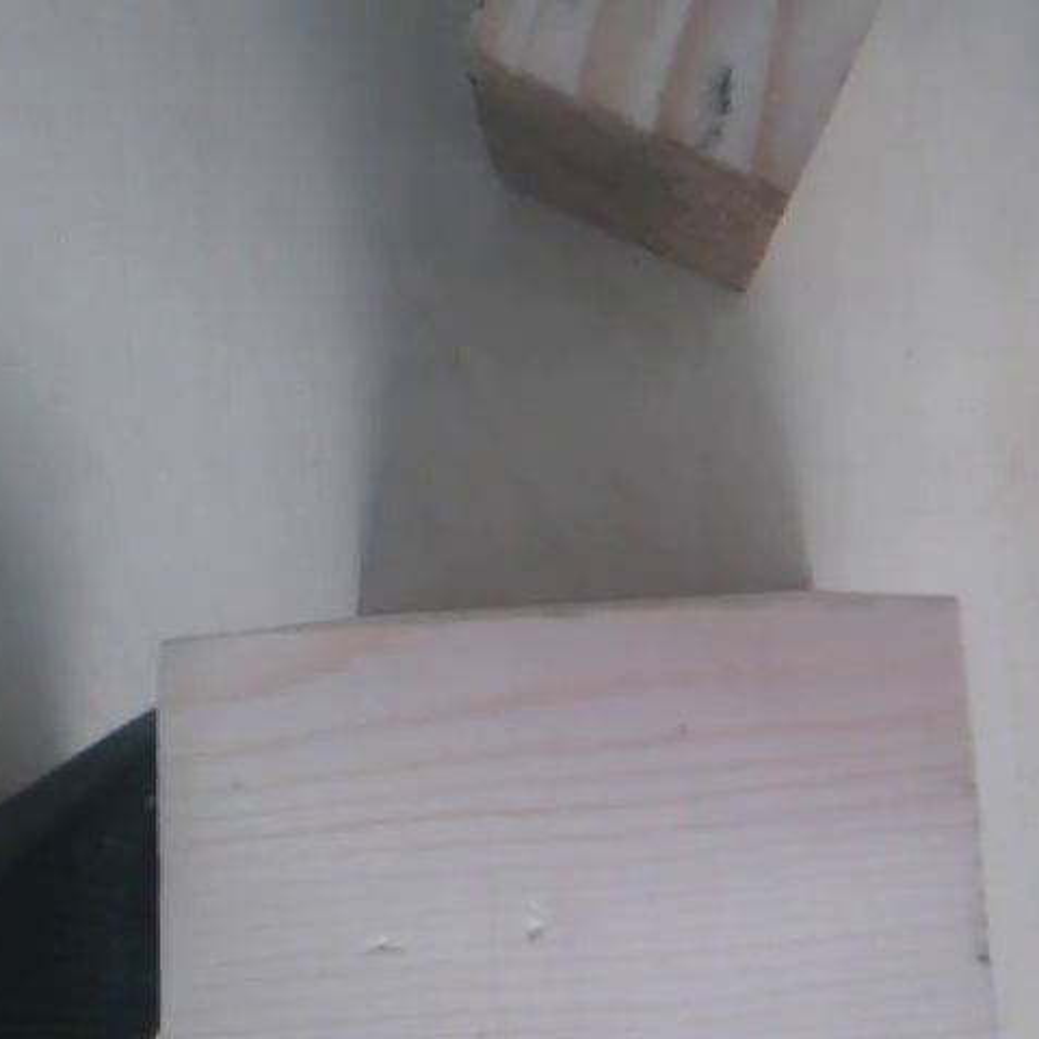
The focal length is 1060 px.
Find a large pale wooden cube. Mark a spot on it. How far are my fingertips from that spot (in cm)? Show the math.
Where the fingertips would meet: pixel (654, 775), depth ≈ 12.0 cm
Large pale wooden cube: pixel (669, 821), depth ≈ 10.2 cm
Ahead = object depth − fingertip depth = 10.2 − 12.0 = -1.8 cm
Right of the fingertips ≈ 0.1 cm
Down from the fingertips ≈ -0.1 cm
Distance = √(ahead² + right² + down²) = √((-1.8)² + 0.1² + (-0.1)²) = 1.8 cm
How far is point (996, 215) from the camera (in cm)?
19.4
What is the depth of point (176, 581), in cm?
18.8
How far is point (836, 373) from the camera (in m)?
0.192
